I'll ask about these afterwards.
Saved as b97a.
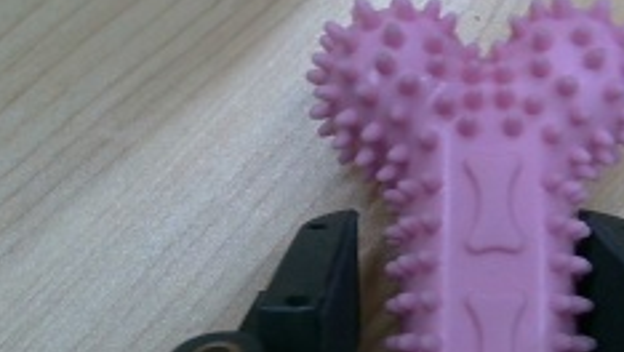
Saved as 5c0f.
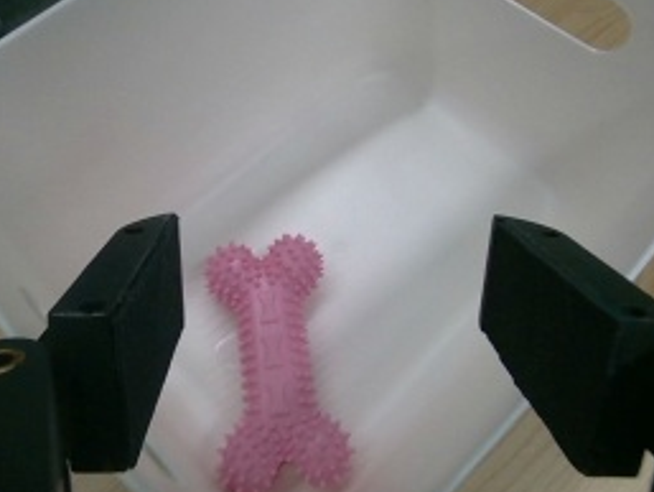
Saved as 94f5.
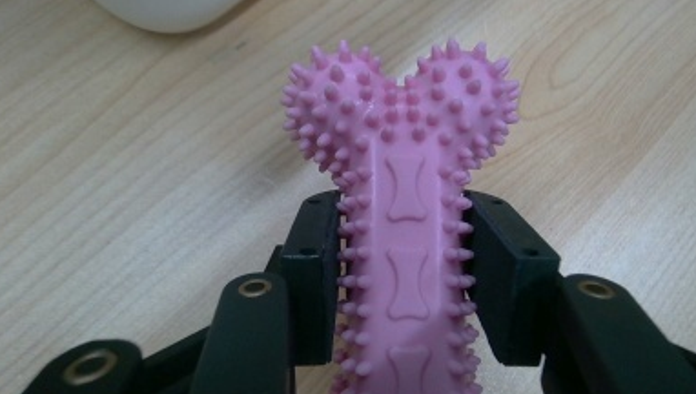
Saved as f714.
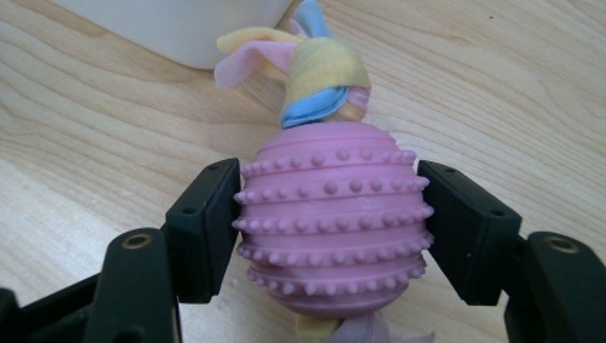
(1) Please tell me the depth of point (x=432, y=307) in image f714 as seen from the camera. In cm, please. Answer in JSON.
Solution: {"value_cm": 14.1}
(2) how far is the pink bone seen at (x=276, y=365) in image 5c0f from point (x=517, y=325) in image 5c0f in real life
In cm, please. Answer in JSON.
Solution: {"value_cm": 16.8}
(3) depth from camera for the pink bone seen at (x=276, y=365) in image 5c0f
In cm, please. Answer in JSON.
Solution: {"value_cm": 24.7}
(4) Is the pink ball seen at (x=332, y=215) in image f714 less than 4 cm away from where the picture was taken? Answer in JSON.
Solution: {"value": false}
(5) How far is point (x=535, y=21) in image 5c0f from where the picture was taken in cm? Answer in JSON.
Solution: {"value_cm": 27.1}
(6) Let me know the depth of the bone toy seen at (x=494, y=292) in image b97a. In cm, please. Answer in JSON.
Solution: {"value_cm": 7.2}
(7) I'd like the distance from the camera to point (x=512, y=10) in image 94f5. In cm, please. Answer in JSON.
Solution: {"value_cm": 17.8}
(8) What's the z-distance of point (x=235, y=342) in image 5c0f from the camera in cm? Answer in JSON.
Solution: {"value_cm": 27.2}
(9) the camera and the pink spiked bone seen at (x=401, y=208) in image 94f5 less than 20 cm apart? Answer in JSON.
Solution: {"value": true}
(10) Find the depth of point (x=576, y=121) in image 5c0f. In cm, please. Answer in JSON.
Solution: {"value_cm": 28.7}
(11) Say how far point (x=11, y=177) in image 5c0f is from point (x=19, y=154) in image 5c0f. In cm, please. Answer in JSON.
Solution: {"value_cm": 0.9}
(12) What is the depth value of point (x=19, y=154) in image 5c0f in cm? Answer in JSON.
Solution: {"value_cm": 19.4}
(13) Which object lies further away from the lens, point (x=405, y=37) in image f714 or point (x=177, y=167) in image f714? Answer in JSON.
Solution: {"value": "point (x=405, y=37) in image f714"}
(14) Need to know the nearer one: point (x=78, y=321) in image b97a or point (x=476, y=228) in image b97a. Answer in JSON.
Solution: {"value": "point (x=476, y=228) in image b97a"}
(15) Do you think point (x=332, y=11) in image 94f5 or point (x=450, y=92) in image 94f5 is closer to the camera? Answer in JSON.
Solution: {"value": "point (x=450, y=92) in image 94f5"}
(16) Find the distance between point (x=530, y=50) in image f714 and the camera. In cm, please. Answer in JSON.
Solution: {"value_cm": 17.6}
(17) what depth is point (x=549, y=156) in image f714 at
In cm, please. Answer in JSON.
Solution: {"value_cm": 16.2}
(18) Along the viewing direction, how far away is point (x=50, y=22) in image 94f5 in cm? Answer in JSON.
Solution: {"value_cm": 17.9}
